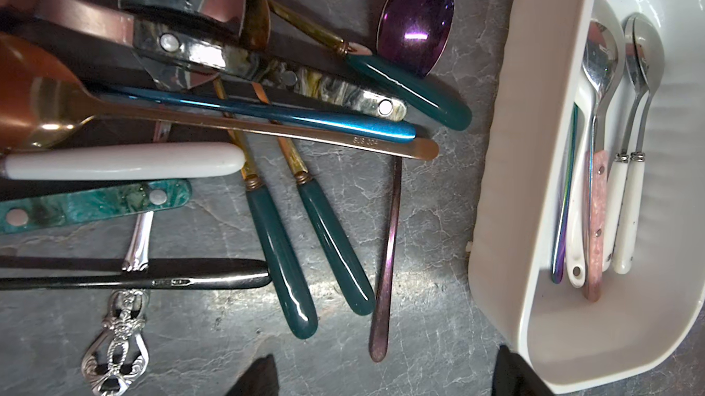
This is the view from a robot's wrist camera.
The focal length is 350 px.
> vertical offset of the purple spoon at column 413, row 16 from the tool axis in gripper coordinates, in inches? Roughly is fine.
Up by 3 inches.
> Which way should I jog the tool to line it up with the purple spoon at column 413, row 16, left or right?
Right.
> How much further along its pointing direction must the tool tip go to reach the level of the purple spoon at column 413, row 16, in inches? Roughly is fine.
5 inches.
